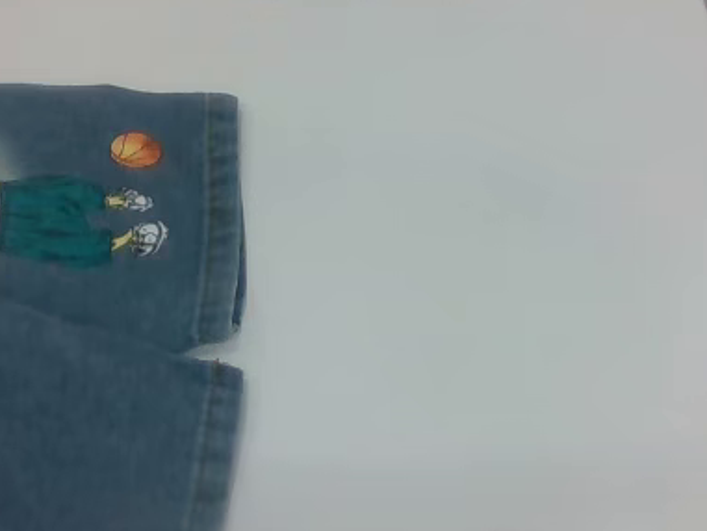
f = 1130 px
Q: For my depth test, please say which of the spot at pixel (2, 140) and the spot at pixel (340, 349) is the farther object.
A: The spot at pixel (2, 140), it's more distant.
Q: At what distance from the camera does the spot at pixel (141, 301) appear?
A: Roughly 22.1 inches.
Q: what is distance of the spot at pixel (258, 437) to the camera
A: Depth: 20.1 inches.
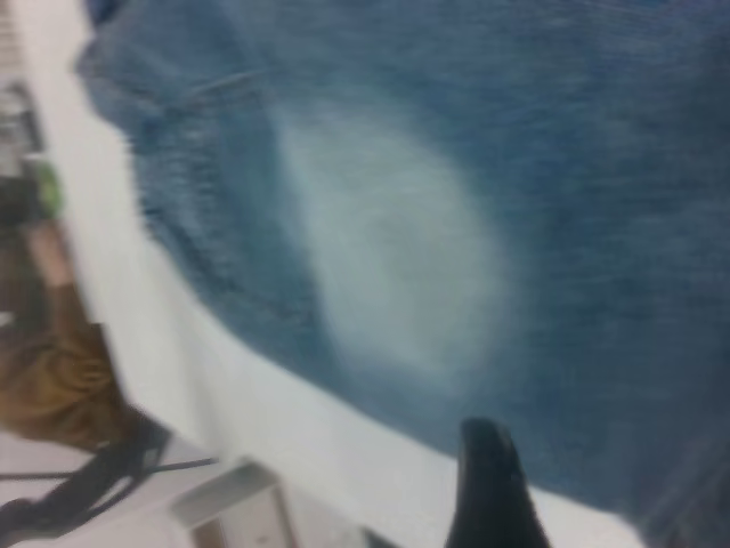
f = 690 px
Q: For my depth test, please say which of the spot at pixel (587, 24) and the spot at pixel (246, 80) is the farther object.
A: The spot at pixel (246, 80), it's more distant.
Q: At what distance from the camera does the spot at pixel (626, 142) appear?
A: Roughly 6.9 inches.
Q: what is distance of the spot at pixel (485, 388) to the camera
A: Depth: 9.3 inches.
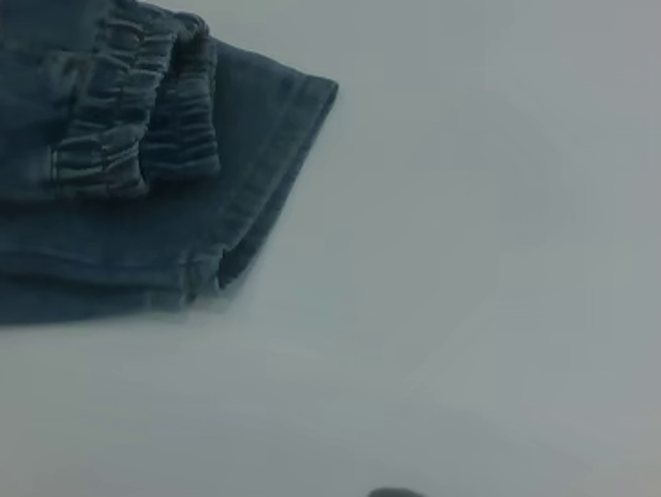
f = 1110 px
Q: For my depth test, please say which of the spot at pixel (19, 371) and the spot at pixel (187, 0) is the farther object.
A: The spot at pixel (187, 0), it's more distant.
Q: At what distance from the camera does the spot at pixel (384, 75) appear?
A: Roughly 26.2 inches.
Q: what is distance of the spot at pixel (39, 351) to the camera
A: Depth: 20.4 inches.
